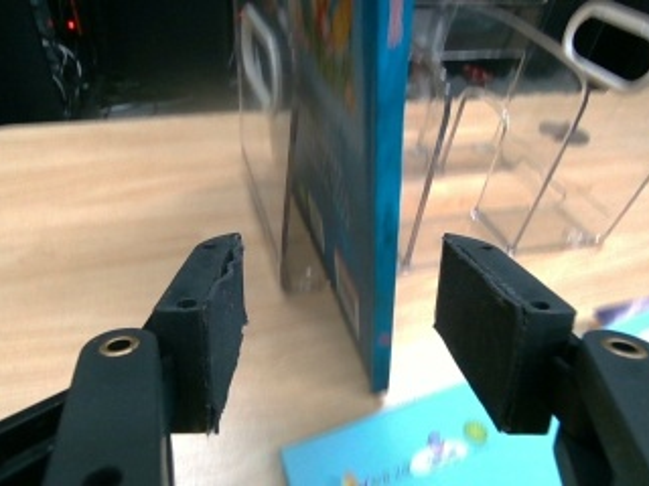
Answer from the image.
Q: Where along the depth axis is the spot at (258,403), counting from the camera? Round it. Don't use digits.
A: Twenty-one centimetres.
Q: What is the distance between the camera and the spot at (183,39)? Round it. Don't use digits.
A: One hundred fifty-two centimetres.
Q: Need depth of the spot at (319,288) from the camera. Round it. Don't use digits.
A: Twenty-seven centimetres.
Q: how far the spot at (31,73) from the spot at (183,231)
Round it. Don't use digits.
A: One hundred twenty-three centimetres.
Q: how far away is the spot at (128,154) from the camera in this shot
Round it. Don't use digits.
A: Thirty-six centimetres.
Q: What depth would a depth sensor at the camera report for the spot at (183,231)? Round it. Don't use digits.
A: Thirty centimetres.
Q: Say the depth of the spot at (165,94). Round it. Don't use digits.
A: One hundred seventy-three centimetres.
